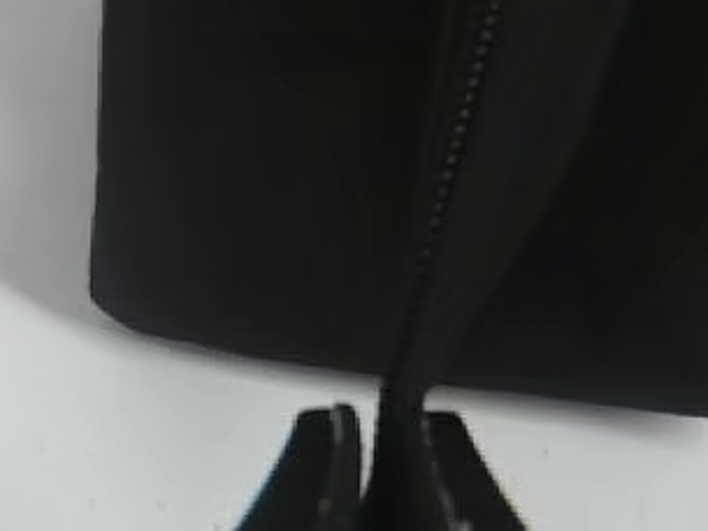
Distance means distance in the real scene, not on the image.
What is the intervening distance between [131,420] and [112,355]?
12 millimetres

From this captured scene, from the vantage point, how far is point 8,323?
0.192 m

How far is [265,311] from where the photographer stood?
0.613 feet

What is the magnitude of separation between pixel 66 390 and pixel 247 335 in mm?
31

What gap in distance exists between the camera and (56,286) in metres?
0.197

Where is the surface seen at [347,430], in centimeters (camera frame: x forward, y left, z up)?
(11.6, 0.1, -1.7)

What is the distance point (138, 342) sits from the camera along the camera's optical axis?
0.196 meters

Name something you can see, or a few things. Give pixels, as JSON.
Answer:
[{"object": "zipper", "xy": [460, 100]}]

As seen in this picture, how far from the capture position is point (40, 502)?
183mm

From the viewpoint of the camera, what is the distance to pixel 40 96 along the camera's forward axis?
0.689 feet

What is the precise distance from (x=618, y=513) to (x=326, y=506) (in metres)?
0.115

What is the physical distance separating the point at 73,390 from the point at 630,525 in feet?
0.319

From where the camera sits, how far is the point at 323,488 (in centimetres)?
10.0

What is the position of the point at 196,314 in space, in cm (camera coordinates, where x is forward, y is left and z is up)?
(18.8, 2.6, -0.8)

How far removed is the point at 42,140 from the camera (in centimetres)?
20.7
